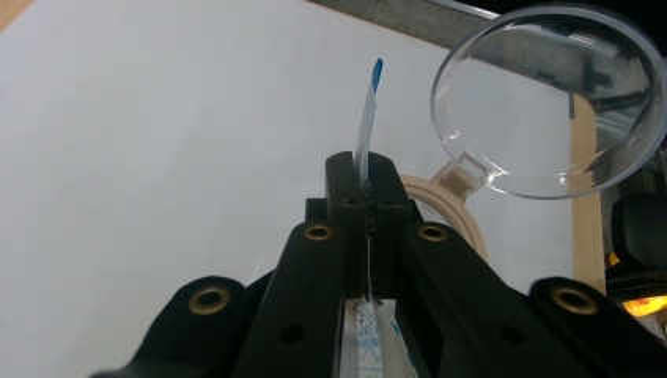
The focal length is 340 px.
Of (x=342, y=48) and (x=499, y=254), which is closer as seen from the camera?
(x=499, y=254)

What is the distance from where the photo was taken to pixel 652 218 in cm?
35.4

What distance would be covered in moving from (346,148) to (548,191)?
0.165 metres

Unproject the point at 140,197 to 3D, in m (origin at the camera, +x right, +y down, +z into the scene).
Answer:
(-0.139, 0.006, 0.244)

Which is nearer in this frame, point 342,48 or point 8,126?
point 8,126

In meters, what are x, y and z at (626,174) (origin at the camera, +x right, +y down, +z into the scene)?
(0.105, -0.005, 0.121)

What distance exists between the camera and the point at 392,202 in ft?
0.298

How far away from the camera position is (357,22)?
346 millimetres

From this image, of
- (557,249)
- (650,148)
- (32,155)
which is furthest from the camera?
(557,249)

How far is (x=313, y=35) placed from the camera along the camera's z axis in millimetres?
331

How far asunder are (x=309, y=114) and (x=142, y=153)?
135mm

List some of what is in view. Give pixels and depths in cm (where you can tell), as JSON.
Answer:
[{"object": "beige-rimmed container", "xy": [452, 214], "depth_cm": 17.1}, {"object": "clear round lid", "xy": [551, 98]}]

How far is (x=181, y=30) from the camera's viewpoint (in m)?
0.311

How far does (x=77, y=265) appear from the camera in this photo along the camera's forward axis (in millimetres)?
221

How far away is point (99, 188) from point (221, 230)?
9.2 cm

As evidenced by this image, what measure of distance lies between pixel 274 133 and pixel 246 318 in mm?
234

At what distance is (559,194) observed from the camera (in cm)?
14.2

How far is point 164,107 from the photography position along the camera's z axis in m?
0.276
